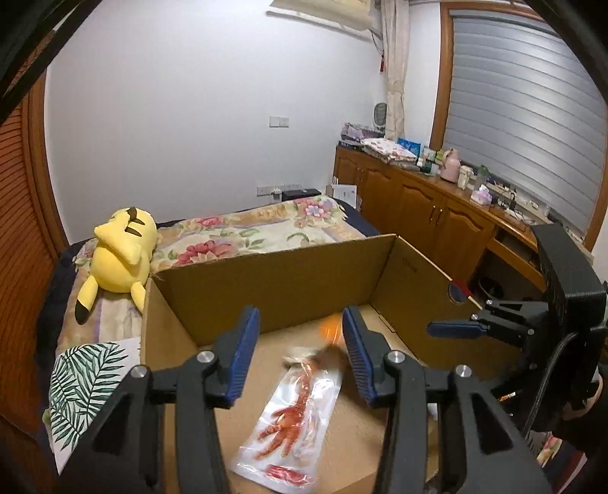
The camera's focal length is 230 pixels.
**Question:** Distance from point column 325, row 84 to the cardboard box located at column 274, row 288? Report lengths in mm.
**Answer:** Approx. 2051 mm

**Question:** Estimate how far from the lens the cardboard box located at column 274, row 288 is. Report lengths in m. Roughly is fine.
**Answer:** Approx. 0.26 m

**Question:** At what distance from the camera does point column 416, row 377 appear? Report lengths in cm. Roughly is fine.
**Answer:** Approx. 6 cm

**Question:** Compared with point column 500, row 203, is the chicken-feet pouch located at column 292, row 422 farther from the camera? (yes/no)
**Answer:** No

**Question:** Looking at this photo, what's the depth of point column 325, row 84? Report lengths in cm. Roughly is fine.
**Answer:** Approx. 164 cm

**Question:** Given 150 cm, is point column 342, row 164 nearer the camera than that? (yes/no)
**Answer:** No

